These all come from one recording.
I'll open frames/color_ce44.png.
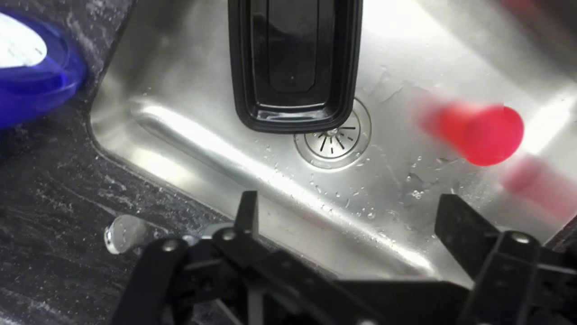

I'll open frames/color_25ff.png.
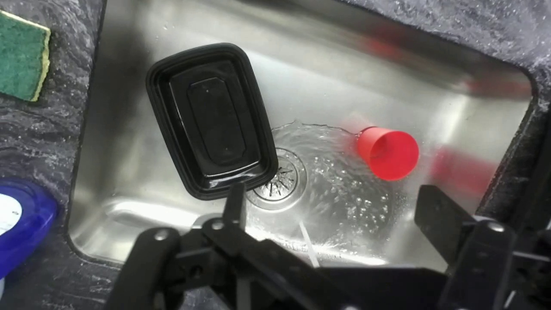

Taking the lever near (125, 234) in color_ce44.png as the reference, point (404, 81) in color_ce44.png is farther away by 9.6 centimetres.
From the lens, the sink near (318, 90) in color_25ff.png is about 50.9 centimetres away.
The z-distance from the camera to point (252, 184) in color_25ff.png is 49.0 centimetres.
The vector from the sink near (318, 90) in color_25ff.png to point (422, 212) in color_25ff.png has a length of 37.8 centimetres.
